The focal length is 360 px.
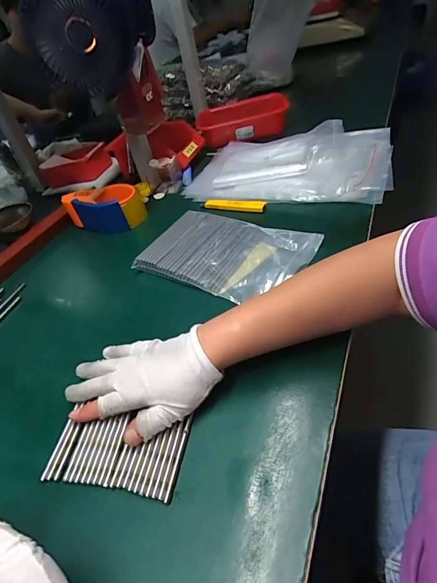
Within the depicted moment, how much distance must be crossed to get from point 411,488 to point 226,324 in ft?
1.068

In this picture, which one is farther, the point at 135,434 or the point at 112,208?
the point at 112,208

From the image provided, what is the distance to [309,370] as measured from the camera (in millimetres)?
355

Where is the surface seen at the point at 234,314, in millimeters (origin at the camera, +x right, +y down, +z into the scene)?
(15, 22, 346)

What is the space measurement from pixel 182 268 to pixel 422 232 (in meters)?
0.300

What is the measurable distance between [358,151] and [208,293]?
15.31 inches

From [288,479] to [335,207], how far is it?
41.6 centimetres

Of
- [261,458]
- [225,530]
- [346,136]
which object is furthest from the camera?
[346,136]

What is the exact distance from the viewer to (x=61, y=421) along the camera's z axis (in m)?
0.382

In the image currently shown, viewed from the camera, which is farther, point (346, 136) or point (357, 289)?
point (346, 136)

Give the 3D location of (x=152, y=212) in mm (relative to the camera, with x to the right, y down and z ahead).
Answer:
(-127, -151, 687)

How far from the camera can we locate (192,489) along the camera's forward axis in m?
0.302

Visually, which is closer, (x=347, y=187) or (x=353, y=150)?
(x=347, y=187)

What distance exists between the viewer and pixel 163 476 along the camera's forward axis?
31.3 cm

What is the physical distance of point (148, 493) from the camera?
306mm

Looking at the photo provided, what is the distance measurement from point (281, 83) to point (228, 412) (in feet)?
3.601

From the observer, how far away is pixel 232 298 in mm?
453

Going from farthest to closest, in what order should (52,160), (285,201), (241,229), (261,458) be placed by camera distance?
1. (52,160)
2. (285,201)
3. (241,229)
4. (261,458)

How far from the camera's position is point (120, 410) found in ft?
1.172

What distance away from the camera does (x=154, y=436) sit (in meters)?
0.338

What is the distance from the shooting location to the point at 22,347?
0.481 m

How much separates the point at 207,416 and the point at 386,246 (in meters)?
0.234

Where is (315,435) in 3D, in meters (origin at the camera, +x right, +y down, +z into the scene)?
(0.085, 0.126, 0.315)
